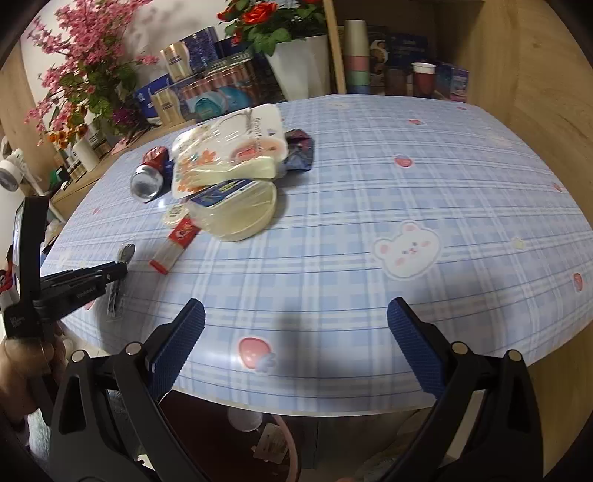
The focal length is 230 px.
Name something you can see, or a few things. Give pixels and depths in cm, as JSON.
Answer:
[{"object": "crushed red can", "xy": [150, 174], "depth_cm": 28.4}, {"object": "red-capped tube", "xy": [176, 245], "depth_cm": 22.5}, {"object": "dark blue wrapper", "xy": [298, 150], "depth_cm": 26.5}, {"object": "cutlery", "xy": [124, 256], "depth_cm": 22.7}]

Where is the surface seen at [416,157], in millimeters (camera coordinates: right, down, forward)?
(159, -108, 264)

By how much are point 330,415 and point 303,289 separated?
102mm

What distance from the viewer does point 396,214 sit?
208 mm

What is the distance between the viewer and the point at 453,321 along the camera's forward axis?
13.3 centimetres

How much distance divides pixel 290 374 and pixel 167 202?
0.289 metres

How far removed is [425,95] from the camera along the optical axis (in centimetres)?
45.8

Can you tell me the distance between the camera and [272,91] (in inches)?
25.23

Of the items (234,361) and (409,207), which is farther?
(409,207)

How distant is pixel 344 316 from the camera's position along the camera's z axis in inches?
6.15

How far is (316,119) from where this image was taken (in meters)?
0.387

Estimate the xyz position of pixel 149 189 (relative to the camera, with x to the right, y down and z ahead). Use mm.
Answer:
(-230, -75, 297)

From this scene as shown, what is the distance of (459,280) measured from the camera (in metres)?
0.151

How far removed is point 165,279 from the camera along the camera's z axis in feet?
0.681

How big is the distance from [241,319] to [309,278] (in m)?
0.063

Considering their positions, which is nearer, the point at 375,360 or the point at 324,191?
the point at 375,360

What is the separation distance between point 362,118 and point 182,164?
0.314 metres

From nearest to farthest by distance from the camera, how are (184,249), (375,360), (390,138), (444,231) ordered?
1. (375,360)
2. (444,231)
3. (184,249)
4. (390,138)
